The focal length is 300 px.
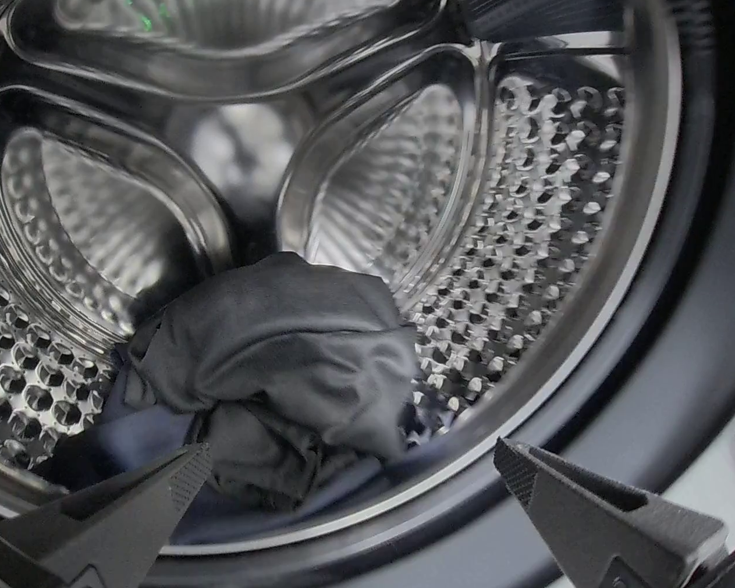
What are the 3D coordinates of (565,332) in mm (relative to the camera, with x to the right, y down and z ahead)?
(105, 20, 144)

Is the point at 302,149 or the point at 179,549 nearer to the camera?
the point at 179,549

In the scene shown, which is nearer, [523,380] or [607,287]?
[607,287]

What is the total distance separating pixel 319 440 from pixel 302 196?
7.55 inches

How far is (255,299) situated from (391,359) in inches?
3.24

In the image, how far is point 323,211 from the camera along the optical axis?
26.7 cm

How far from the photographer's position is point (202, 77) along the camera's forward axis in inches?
6.84

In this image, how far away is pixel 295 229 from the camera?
0.255m

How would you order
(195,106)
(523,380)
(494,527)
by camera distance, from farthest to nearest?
1. (195,106)
2. (523,380)
3. (494,527)

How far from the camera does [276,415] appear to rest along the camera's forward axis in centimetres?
14.8

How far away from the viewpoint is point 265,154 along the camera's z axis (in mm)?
221

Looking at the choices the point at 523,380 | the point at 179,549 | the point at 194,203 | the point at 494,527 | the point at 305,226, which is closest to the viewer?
the point at 179,549

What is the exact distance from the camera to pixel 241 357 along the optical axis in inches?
5.55

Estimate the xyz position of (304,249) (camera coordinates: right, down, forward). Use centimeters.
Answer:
(-5.7, -4.0, 26.7)

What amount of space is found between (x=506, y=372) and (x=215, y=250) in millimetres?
238

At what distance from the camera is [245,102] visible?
19.5cm

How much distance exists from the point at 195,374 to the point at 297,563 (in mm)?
109

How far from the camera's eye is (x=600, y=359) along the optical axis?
4.80 inches

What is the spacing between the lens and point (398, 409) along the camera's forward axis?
0.159 m

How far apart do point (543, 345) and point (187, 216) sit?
0.895 feet

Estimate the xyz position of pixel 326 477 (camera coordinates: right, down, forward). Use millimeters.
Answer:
(-22, 103, 152)

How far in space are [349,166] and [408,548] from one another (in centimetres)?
28.6
